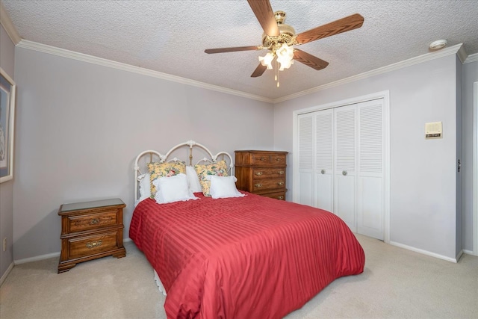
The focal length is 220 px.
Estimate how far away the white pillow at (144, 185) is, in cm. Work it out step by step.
Endpoints: (143, 173), (144, 199)
Actual size ≈ 34.3 cm
Size in pixels = √((144 - 143)² + (199 - 173)²) = 26 px
Distance = focal length × actual size / size in pixels = 220 × 34.3 / 26 = 290.2 cm
